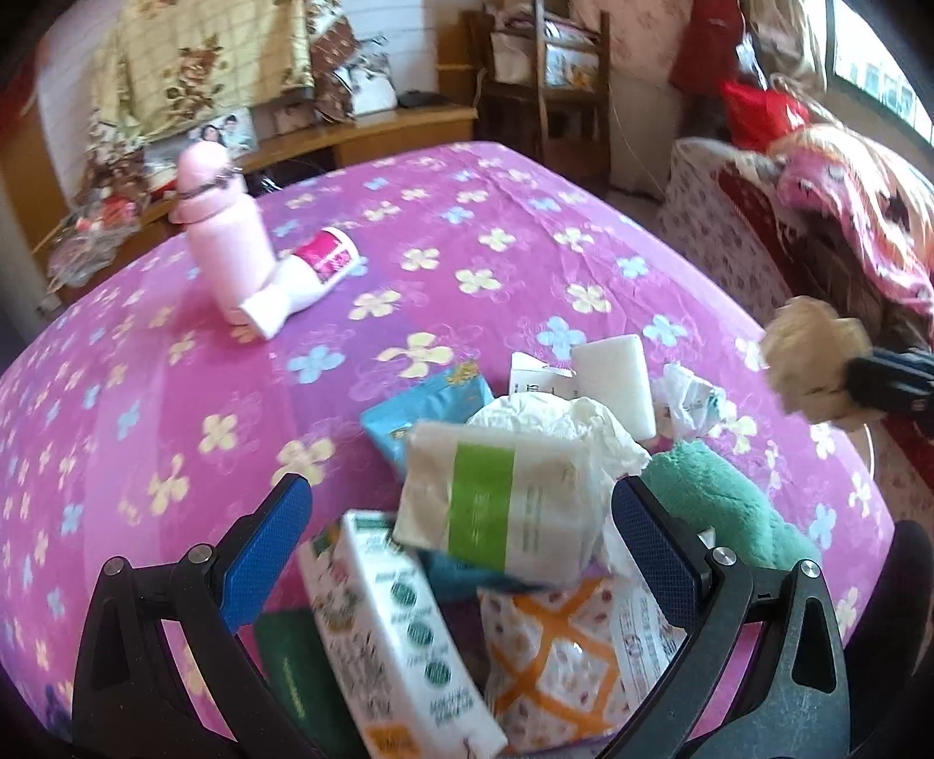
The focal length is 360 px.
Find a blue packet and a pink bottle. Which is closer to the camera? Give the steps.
Blue packet: pixel (455, 393), depth ≈ 19.5 cm
Pink bottle: pixel (228, 243), depth ≈ 22.4 cm
Comparison: 19.5 < 22.4
Closer: blue packet
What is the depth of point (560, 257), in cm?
32.8
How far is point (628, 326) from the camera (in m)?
0.267
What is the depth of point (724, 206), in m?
0.625
